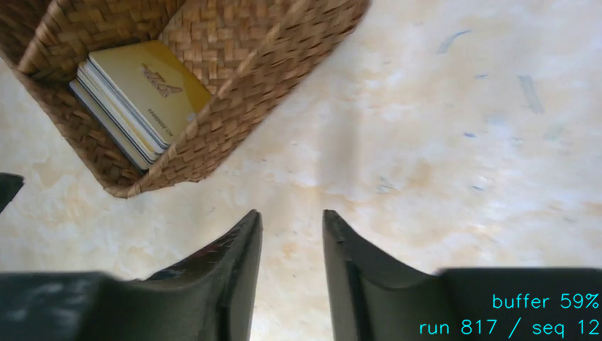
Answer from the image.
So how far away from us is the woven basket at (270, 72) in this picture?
16.7 centimetres.
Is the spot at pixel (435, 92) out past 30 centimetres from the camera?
Nope.
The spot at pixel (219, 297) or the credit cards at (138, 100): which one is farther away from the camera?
The credit cards at (138, 100).
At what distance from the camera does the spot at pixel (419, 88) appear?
19.4 centimetres.
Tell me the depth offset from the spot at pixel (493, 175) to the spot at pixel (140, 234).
9.2 centimetres.
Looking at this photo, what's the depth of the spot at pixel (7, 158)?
32.0 centimetres.
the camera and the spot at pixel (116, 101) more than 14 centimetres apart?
Yep.
